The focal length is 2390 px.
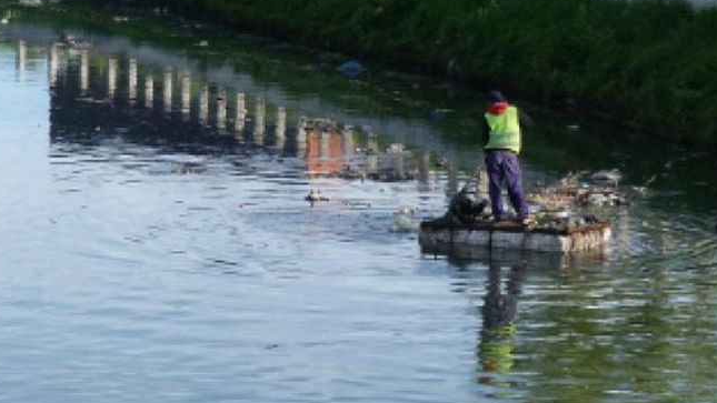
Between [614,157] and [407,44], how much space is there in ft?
35.2

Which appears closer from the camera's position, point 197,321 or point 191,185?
point 197,321

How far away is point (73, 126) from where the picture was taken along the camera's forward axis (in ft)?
113

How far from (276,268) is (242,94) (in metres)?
14.7

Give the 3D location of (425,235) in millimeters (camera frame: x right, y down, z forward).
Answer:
(685, 355, 24809)

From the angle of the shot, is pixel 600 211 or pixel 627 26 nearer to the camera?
pixel 600 211

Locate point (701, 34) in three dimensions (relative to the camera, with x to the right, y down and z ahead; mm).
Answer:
(4930, -2401, 34941)

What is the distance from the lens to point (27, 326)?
809 inches

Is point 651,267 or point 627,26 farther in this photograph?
point 627,26

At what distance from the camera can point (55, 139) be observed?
32.8 m

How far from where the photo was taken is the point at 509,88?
38416 mm

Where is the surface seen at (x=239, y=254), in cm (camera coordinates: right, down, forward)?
(-120, 54, 2426)

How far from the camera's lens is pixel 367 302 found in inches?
864

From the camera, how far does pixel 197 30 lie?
48613 millimetres

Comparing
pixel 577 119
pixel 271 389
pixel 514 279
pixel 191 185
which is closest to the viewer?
pixel 271 389

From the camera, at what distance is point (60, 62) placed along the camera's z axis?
1668 inches

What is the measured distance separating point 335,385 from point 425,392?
714 millimetres

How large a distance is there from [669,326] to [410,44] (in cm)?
2098

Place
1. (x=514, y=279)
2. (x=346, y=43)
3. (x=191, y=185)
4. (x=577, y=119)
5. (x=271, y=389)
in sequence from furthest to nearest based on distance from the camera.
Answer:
(x=346, y=43) > (x=577, y=119) > (x=191, y=185) > (x=514, y=279) > (x=271, y=389)

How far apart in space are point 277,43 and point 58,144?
14444mm

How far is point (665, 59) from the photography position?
34964 mm

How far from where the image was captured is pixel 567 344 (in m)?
20.4

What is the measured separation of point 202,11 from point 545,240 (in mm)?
27336
